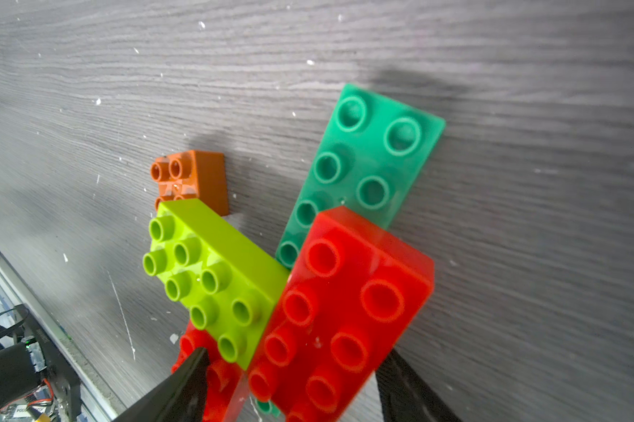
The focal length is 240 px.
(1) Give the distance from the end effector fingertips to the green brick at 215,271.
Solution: About 4.6 centimeters.
